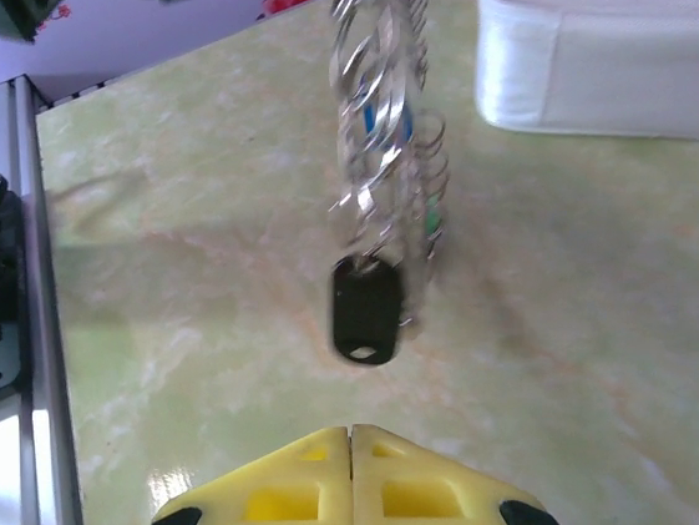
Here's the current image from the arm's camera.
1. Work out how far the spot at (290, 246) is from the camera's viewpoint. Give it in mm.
334 mm
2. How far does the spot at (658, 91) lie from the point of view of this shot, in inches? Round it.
12 in
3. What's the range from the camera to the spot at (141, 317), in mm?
317 mm
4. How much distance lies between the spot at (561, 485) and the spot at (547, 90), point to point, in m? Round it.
0.25 m
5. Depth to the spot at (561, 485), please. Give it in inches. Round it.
9 in
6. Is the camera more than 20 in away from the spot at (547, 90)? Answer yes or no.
No
